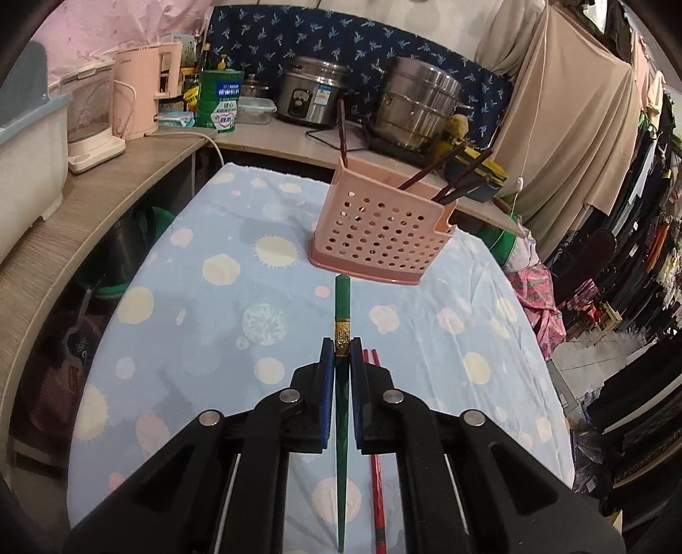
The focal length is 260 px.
Operator: I'd like to know which is nearer the camera: the surface at (199, 135) or the surface at (365, 425).
(A) the surface at (365, 425) (B) the surface at (199, 135)
Robot: (A)
Operator: How long would a straight line from the surface at (524, 125) to the surface at (503, 304) be?
(A) 60.6 cm (B) 163.2 cm (C) 36.9 cm (D) 99.4 cm
Robot: (D)
Operator: Say how far the surface at (183, 315) is from the surface at (199, 135).
(A) 28.1 cm (B) 48.0 cm
Robot: (B)
Operator: Please report the distance between the lens and the surface at (524, 125).
(A) 31.3 cm (B) 51.2 cm (C) 83.9 cm
Robot: (C)
Operator: Of the surface at (183, 315) and the surface at (360, 301), which has the smaller depth?
(A) the surface at (183, 315) (B) the surface at (360, 301)
Robot: (A)
Operator: Need depth of the surface at (361, 51) from the camera.
(A) 79.6 cm (B) 26.0 cm (C) 45.5 cm (D) 14.8 cm
Robot: (A)
Operator: Let me know whether the surface at (503, 304) is farther from the camera than 100 cm.
(A) No (B) Yes
Robot: (A)
